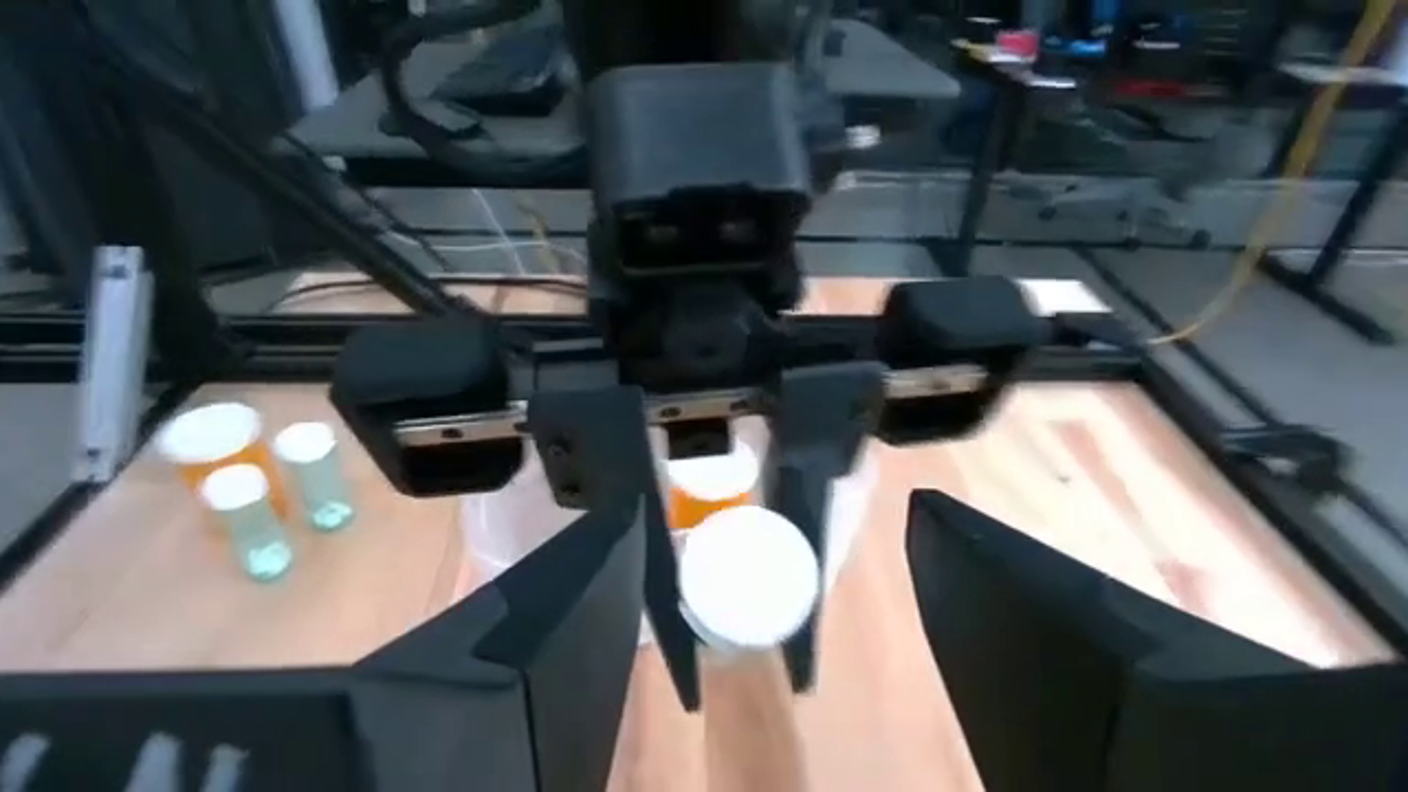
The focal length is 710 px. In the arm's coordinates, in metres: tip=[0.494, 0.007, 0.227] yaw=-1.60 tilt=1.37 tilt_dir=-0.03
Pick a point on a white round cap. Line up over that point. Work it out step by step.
White round cap: at (212, 430)
Going straight down, the gripper lands: below the image
Error right in the image ≈ -0.276 m
Error up in the image ≈ 0.224 m
Image right, in the arm's axes = (cos(yaw), sin(yaw)) = (cos(-1.60), sin(-1.60)) = (-0.029, -1.000)
Image up, in the arm's axes = (-sin(yaw), cos(yaw)) = (1.000, -0.029)
Move = error right × image right + error up × image up = -0.276 × (-0.029, -1.000) + 0.224 × (1.000, -0.029) = (0.232, 0.270) m
New position = tip + move = (0.494, 0.007) + (0.232, 0.270) = (0.726, 0.277) m
Length of the move = √(0.232² + 0.270²) = 0.356 m
Lined up to begin with (within 0.02 m)? 0.356 ≥ 0.02, so no
